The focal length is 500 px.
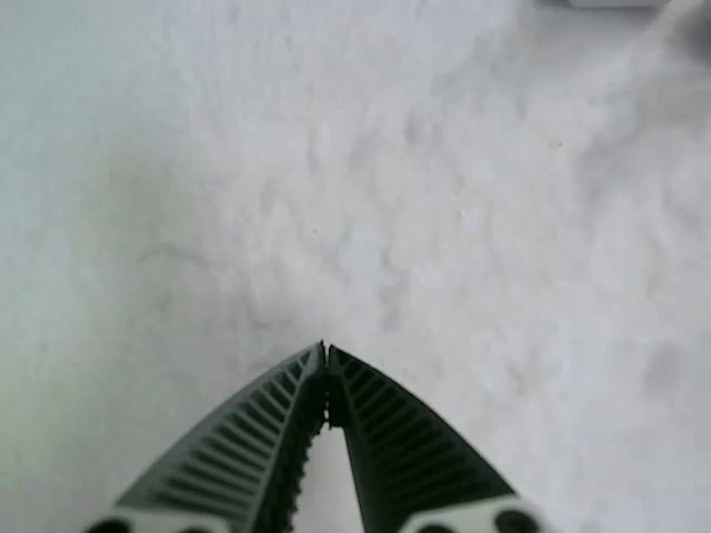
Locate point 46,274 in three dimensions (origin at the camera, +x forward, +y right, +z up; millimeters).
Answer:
(189, -116, -3)

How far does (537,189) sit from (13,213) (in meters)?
0.193

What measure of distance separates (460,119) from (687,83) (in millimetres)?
63

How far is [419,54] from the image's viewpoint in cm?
16.2

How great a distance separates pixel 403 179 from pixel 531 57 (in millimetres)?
53

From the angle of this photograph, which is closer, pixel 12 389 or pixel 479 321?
pixel 479 321

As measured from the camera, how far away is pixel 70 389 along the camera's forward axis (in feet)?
0.596

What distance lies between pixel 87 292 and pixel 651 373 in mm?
186

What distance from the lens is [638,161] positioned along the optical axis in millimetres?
143

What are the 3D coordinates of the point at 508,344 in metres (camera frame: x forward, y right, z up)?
(0.147, 0.045, -0.023)

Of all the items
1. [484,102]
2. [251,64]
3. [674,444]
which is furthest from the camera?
[251,64]

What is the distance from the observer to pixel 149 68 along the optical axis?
18.7 centimetres

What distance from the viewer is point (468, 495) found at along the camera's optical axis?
8.4 cm

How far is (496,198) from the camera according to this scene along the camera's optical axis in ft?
0.499

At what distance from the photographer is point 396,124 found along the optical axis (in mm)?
162

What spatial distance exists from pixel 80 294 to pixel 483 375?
0.145 meters

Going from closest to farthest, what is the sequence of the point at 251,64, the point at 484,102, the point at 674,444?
the point at 674,444, the point at 484,102, the point at 251,64

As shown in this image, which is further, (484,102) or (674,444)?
(484,102)

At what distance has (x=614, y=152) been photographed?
145 mm

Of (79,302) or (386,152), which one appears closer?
(386,152)

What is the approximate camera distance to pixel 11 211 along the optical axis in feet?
0.644

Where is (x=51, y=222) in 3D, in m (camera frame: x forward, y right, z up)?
(0.191, -0.115, 0.017)

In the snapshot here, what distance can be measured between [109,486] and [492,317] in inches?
5.59
